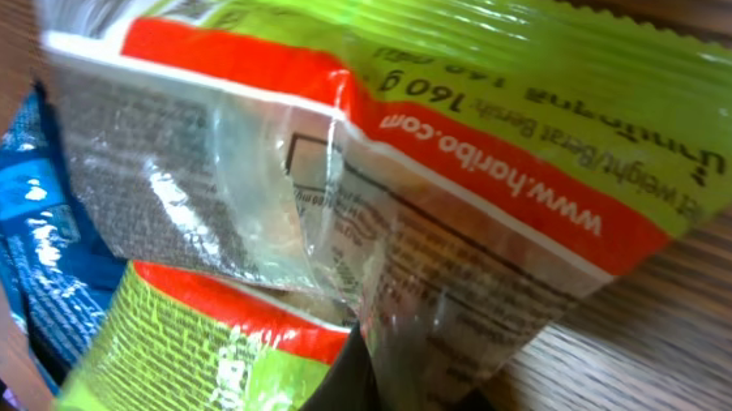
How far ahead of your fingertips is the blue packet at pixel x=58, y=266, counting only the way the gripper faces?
About 0.059 meters
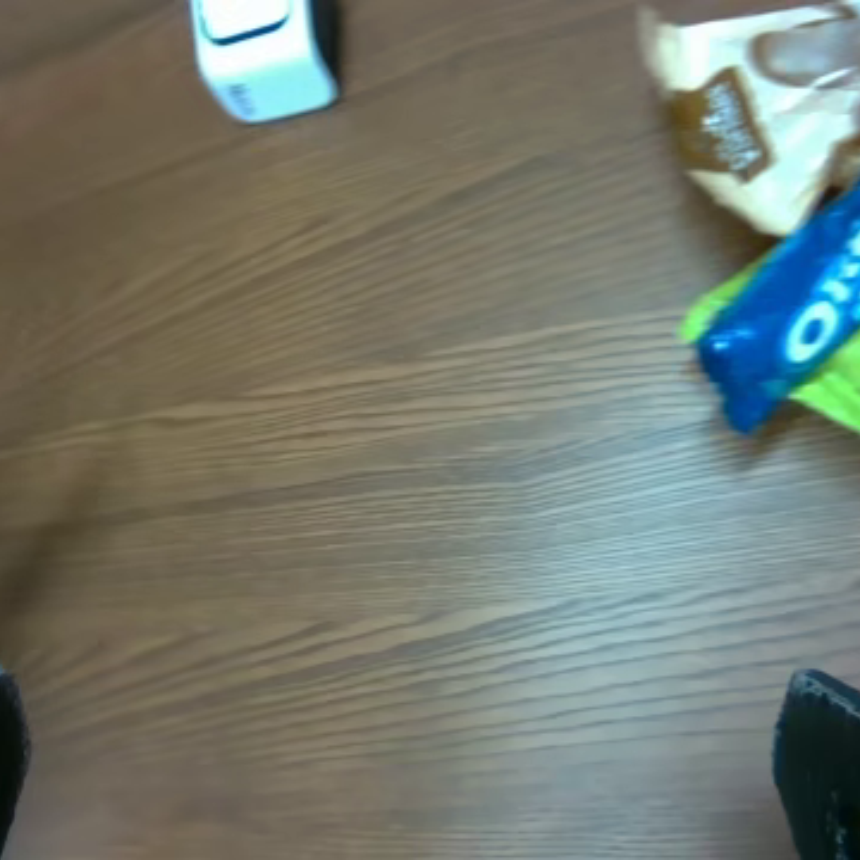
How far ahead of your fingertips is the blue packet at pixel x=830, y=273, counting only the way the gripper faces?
About 0.268 meters
